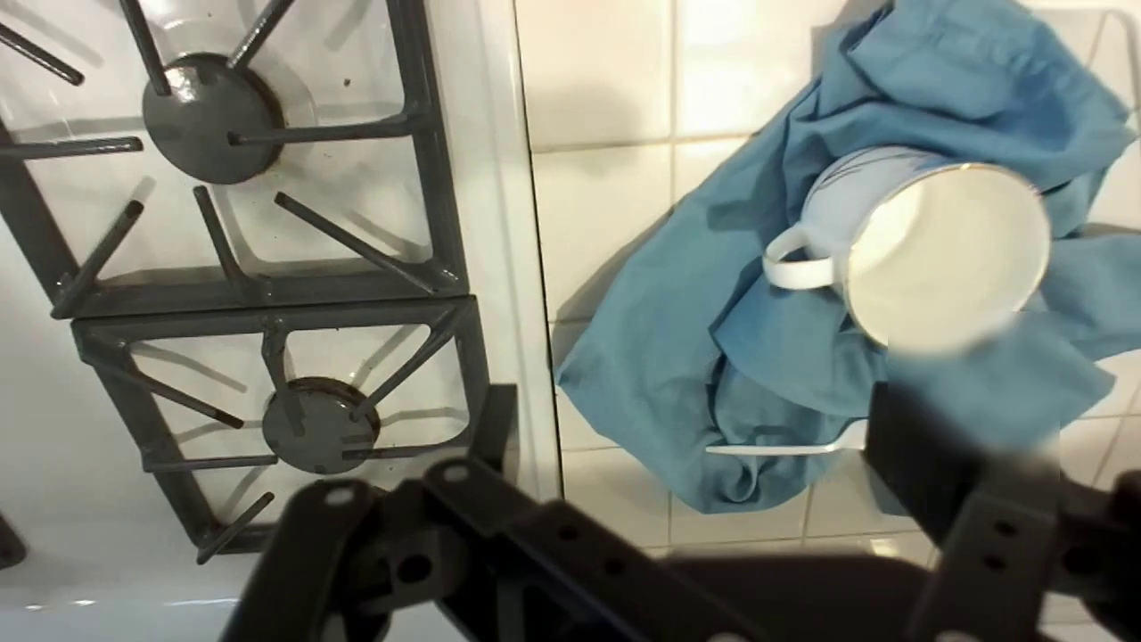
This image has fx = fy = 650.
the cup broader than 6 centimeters Yep.
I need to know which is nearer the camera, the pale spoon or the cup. The cup.
